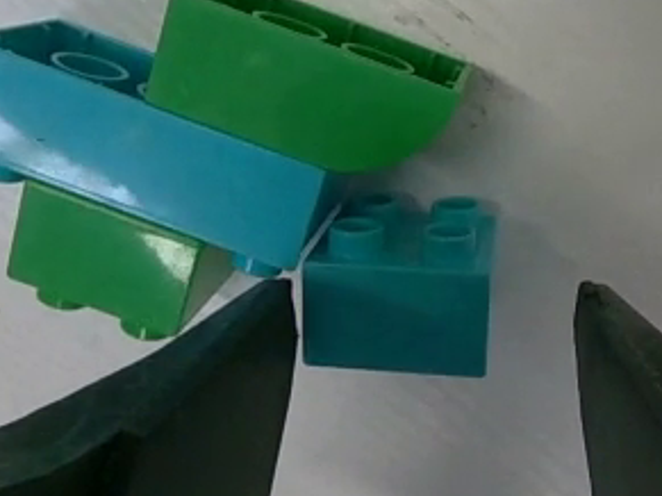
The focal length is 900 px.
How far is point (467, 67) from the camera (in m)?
0.163
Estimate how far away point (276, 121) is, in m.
0.142
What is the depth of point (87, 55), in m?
0.163
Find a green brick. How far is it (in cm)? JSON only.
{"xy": [89, 255], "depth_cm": 14.9}
